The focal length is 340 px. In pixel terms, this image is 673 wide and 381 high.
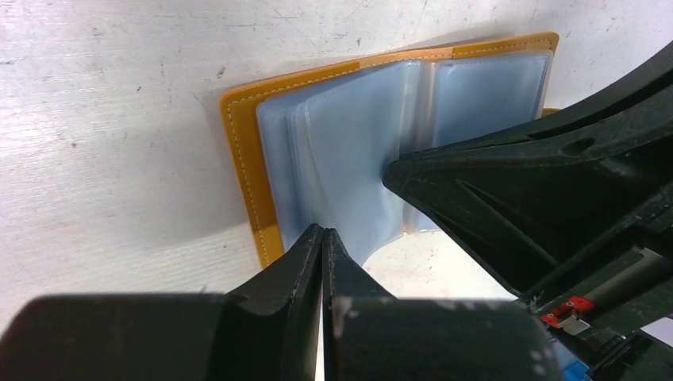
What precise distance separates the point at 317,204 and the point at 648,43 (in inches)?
9.96

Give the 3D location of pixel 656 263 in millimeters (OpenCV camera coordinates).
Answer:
(96, 20, 101)

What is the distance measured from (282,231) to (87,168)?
79mm

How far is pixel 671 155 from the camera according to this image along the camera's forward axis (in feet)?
0.324

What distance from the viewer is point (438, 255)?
9.81 inches

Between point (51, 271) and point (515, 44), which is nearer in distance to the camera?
point (51, 271)

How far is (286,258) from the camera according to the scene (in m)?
0.104

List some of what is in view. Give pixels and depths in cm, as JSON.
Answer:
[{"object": "pale blue credit cards", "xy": [342, 151], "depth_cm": 14.7}]

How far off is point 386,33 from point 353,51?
1.6 cm

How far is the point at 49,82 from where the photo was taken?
0.324 feet

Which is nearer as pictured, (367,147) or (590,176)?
(590,176)

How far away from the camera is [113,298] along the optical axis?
3.3 cm

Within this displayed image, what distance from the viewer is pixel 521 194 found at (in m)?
0.126

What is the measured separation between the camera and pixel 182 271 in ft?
0.508

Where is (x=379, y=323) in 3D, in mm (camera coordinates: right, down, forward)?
(4, 12, 31)

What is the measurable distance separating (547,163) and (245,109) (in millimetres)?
107

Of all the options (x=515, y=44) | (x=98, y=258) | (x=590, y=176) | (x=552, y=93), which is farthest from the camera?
(x=552, y=93)

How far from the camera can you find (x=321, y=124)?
0.443 feet
